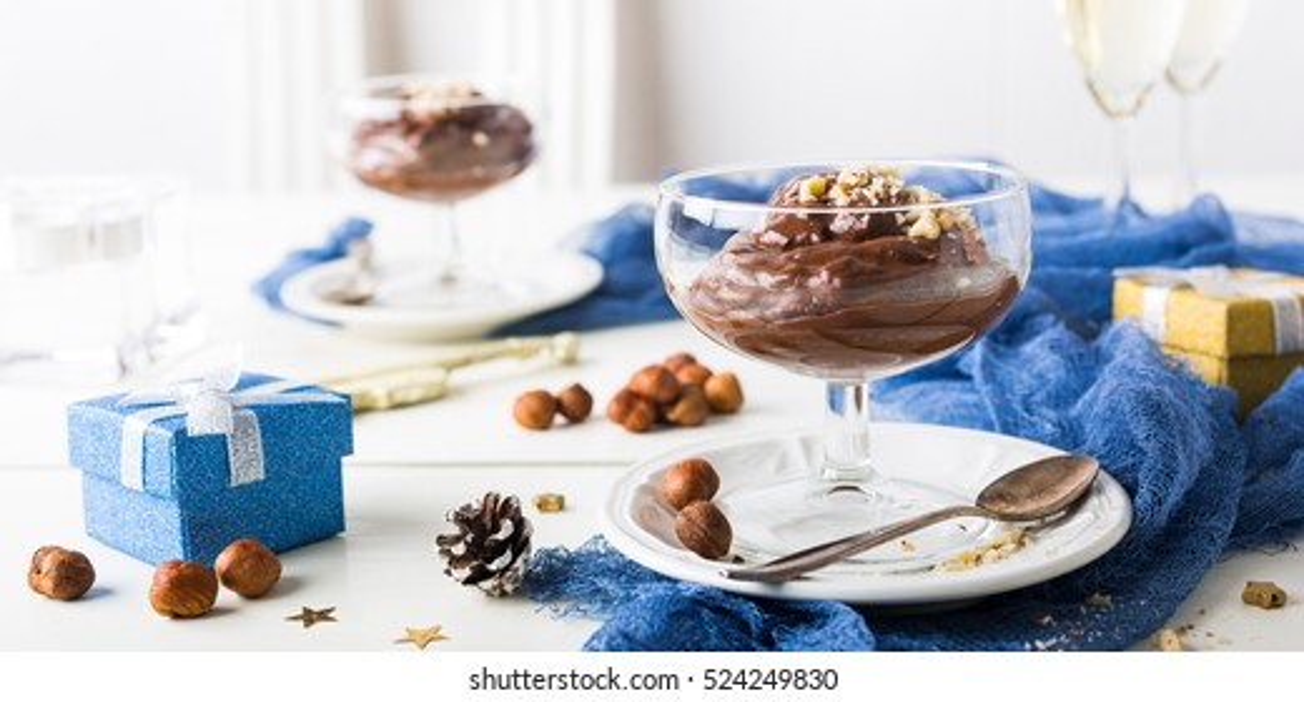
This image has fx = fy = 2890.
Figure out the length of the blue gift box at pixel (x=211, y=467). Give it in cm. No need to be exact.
8 cm end to end.

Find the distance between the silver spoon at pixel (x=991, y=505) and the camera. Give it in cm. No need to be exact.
85 cm.

